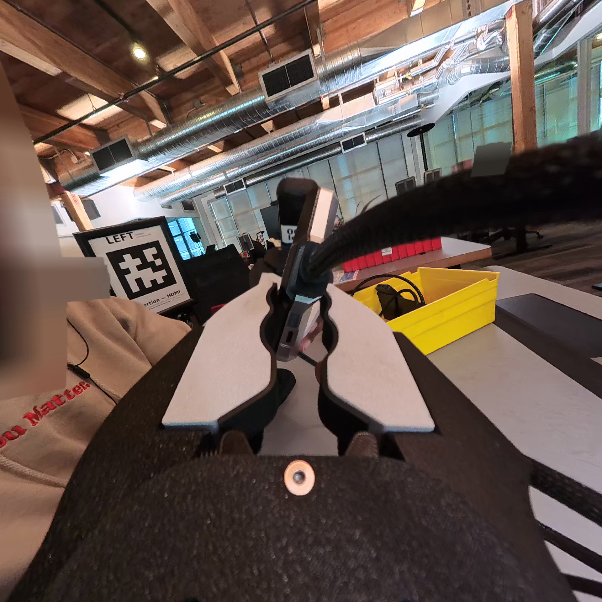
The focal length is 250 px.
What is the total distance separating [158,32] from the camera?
9.004 ft

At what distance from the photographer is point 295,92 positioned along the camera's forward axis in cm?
314.8

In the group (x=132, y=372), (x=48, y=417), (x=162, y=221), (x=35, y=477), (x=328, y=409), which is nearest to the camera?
(x=328, y=409)

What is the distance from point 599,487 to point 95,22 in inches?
169.02

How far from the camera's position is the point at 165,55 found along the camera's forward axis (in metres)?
3.061

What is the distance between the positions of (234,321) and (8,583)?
0.352 metres

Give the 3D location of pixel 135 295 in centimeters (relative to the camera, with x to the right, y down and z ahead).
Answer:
(-51.6, -1.8, 78.7)

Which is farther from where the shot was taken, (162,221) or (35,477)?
(162,221)

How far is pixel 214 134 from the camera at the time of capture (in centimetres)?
359.9

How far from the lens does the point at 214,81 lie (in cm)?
368.3

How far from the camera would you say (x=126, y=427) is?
61mm

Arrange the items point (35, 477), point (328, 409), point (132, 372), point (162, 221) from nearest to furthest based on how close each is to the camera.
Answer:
point (328, 409), point (35, 477), point (132, 372), point (162, 221)

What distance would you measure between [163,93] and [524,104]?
498.3cm

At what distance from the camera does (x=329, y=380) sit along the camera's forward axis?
74 millimetres

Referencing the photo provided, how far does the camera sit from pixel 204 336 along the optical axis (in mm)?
89

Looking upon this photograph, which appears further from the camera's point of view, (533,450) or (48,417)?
(48,417)

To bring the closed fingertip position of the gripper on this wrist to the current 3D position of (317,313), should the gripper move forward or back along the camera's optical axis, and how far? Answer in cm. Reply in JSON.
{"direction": "forward", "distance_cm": 7.5}

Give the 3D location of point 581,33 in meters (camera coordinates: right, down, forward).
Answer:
(3.947, -3.761, 3.550)

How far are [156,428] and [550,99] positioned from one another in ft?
23.772

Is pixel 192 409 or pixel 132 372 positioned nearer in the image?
pixel 192 409

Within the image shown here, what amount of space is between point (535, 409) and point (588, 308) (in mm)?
312

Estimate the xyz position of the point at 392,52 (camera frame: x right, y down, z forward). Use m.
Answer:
(1.072, -2.925, 2.973)

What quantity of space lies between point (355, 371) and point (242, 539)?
0.157 ft

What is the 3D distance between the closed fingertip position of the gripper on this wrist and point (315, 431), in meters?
0.315

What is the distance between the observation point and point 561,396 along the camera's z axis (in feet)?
1.049

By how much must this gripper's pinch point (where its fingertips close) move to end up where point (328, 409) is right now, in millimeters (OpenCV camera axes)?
(9, 40, -71)

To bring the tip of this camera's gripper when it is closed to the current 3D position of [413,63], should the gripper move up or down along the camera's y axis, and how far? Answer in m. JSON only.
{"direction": "up", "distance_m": 4.185}
